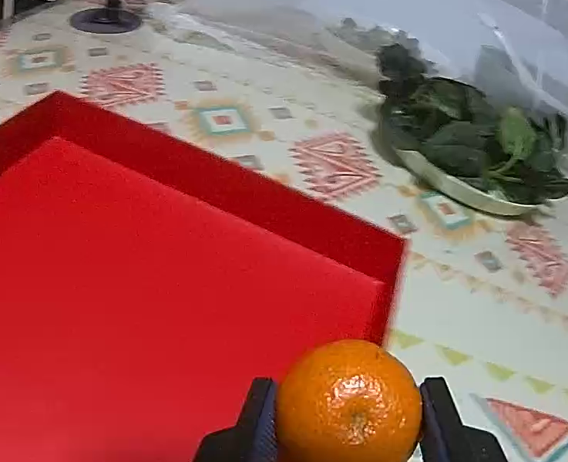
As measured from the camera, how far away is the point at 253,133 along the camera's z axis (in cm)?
35.5

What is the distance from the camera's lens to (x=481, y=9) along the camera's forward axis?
1.669 ft

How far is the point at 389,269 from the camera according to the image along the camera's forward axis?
254 mm

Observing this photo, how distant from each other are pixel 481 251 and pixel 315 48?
0.921 ft

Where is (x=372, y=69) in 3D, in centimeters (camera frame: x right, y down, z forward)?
(8.8, -16.9, 46.7)

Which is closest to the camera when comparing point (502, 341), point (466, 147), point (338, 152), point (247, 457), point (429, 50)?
point (247, 457)

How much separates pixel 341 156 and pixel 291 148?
41 mm

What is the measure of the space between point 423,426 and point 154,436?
0.364ft

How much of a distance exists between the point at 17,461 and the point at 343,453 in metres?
0.128

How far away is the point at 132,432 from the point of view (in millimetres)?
165

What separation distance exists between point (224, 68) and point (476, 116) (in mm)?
232

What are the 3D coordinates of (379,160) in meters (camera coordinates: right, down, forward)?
(0.077, -0.058, 0.379)

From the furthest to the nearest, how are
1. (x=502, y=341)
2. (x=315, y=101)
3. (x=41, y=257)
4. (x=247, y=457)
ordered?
(x=315, y=101)
(x=502, y=341)
(x=41, y=257)
(x=247, y=457)

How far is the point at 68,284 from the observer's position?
20.7 centimetres

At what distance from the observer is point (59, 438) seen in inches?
6.07

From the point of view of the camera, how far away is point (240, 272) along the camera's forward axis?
0.243m

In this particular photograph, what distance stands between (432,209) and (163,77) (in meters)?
0.249

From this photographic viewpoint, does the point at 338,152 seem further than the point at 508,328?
Yes

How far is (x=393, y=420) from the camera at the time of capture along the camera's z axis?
97 mm

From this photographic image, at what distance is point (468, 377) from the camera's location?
0.233 metres

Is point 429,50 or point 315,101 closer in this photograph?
point 315,101

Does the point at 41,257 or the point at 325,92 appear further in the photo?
the point at 325,92

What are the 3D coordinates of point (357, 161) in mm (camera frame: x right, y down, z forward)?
(57, -55, 367)
